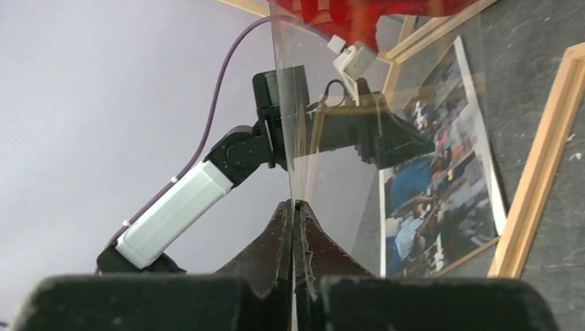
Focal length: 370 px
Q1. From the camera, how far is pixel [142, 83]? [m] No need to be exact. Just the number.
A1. 0.85

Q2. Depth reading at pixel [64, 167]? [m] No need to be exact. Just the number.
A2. 0.83

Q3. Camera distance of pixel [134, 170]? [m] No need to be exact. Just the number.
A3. 0.85

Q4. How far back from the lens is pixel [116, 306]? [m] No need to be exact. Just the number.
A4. 0.03

